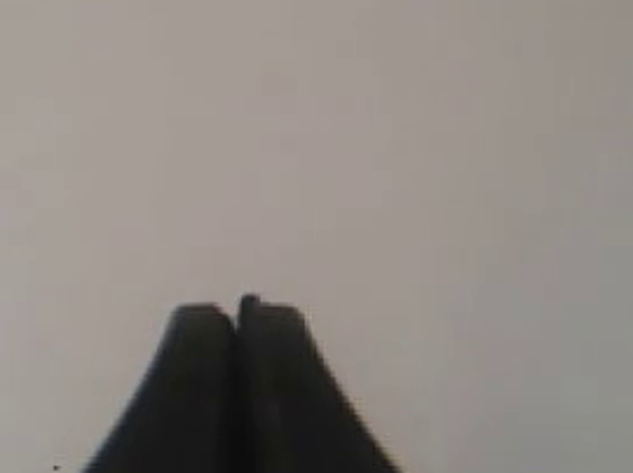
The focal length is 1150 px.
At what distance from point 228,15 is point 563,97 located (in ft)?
0.32

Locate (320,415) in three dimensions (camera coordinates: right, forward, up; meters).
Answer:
(0.000, 0.094, -0.014)

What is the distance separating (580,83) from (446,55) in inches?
1.44

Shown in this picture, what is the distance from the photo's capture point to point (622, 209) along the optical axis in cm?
29.3

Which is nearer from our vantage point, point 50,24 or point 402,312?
point 402,312

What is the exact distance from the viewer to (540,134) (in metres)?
0.31

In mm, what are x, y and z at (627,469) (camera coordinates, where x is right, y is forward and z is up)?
(62, 251, -46)

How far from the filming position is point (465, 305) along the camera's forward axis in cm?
27.4

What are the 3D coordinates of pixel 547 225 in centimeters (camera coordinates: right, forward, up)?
(5.6, 28.9, 0.3)

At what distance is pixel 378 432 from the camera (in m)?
0.26

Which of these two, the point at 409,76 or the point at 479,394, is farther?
the point at 409,76

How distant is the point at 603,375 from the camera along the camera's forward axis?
26.4 centimetres

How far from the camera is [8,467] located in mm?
248

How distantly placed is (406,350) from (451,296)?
18mm

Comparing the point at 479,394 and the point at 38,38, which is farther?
the point at 38,38

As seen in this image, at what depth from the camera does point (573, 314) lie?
27.4 centimetres

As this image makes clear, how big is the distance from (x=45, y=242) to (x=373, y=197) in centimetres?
8.3

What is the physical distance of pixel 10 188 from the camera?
29.4 centimetres

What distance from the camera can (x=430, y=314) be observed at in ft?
0.90

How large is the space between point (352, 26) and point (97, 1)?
0.257 ft

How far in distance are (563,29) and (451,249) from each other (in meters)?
0.09
